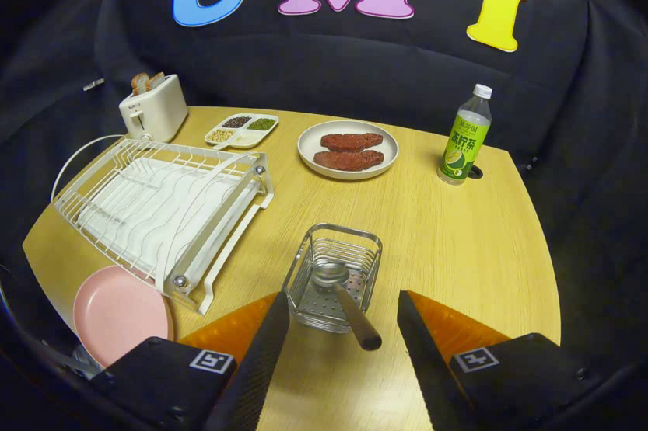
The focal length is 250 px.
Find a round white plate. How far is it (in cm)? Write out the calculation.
Location: (336, 126)
Opposite edges: (298, 150), (398, 150)
Size in pixels = 398 - 298 = 100 px
True size ~ 19.7 cm
Depth = focal length * true size / size in pixels = 250 * 19.7 / 100 = 49.2 cm
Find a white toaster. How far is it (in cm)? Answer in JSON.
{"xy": [152, 111], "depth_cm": 43.3}
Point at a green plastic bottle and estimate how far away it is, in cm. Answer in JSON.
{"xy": [471, 125], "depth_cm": 36.6}
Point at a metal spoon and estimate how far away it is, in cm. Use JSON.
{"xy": [329, 276], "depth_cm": 27.8}
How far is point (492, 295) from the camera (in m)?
0.280
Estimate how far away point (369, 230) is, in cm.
36.1
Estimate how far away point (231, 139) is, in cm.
50.6
